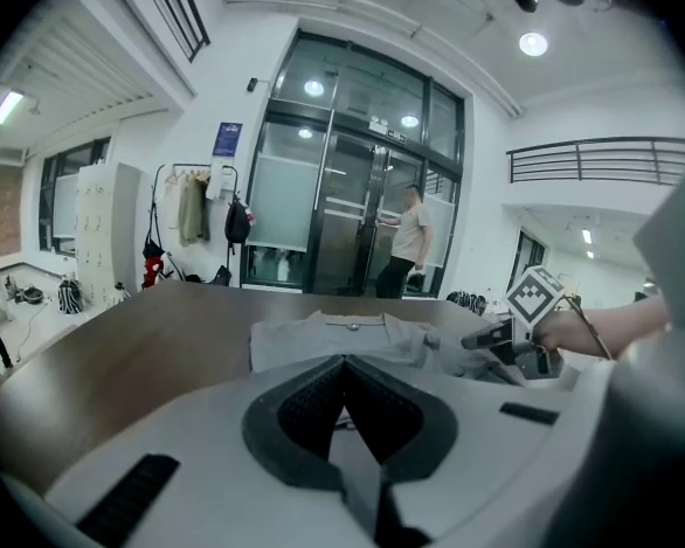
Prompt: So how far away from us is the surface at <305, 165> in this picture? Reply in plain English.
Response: Its depth is about 7.1 feet.

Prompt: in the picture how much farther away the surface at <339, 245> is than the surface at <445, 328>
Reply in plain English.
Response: 6.8 feet more distance.

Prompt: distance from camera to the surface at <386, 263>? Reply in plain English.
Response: 9.3 feet.

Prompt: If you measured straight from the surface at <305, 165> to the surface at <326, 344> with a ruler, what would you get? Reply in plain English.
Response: Approximately 8.1 feet.

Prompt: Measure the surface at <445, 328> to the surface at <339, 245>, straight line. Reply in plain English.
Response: Estimated: 7.2 feet.

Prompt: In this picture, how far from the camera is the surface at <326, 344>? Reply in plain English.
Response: It's about 1.1 feet away.

